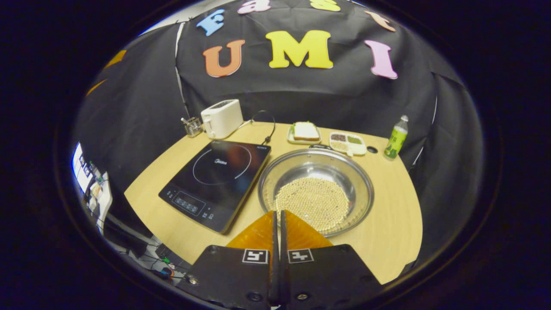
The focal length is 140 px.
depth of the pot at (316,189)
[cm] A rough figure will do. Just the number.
36
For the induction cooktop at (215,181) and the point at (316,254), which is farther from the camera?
induction cooktop at (215,181)
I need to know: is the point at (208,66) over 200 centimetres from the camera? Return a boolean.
false
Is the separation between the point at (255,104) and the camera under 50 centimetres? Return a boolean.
false
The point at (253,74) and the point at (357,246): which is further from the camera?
point at (253,74)
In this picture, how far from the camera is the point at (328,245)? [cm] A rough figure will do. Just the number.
8
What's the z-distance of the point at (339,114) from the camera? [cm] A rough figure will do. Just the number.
71
